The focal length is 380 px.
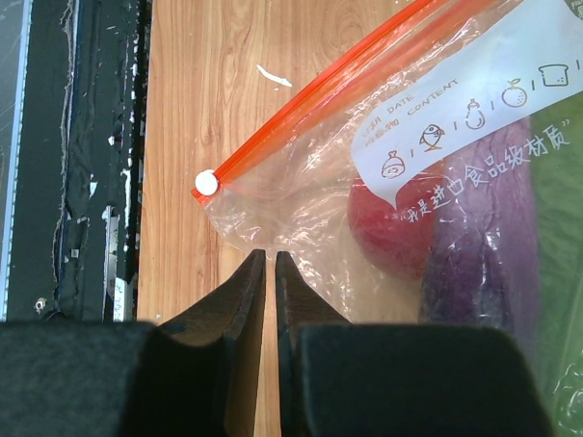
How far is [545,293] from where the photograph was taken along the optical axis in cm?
14.9

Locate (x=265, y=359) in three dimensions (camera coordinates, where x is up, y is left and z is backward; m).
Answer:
(-0.098, 0.018, -0.261)

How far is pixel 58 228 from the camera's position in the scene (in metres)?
0.313

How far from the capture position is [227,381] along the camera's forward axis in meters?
0.064

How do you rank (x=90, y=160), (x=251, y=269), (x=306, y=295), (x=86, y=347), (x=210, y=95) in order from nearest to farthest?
(x=86, y=347) → (x=306, y=295) → (x=251, y=269) → (x=210, y=95) → (x=90, y=160)

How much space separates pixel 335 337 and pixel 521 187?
0.134 metres

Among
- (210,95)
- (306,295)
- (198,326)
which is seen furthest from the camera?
(210,95)

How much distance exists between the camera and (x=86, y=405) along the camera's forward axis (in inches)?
1.15

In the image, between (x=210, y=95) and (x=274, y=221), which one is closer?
(x=274, y=221)

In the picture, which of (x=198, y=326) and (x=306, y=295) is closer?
(x=198, y=326)

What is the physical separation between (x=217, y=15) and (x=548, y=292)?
29.5 centimetres

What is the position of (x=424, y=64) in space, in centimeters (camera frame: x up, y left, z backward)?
(7.3, -6.3, -17.7)

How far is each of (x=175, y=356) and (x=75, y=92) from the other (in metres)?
0.358

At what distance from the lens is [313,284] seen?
0.847 ft

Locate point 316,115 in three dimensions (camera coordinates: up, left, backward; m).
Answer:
(0.057, -0.014, -0.204)

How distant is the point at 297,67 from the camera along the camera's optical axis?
278 mm

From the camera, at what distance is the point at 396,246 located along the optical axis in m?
0.168

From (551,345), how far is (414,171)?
83mm

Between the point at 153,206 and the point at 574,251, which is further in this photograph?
the point at 153,206

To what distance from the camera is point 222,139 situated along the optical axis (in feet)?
0.942

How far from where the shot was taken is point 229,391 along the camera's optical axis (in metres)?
0.066

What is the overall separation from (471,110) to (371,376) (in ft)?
0.477

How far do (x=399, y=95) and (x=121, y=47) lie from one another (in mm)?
263
